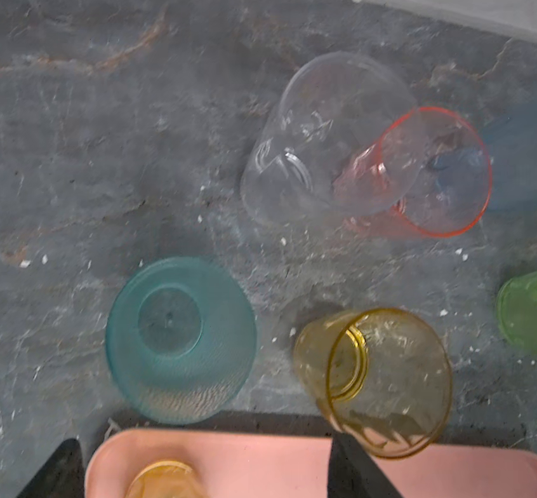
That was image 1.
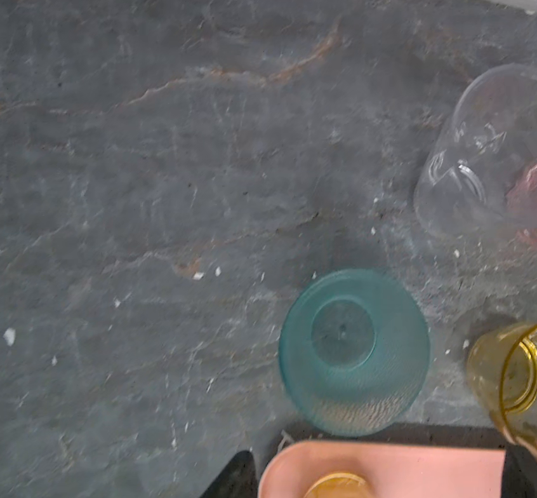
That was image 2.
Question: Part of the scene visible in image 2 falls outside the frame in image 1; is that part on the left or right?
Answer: left

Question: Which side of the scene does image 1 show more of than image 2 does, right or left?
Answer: right

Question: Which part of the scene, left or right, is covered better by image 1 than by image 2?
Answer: right

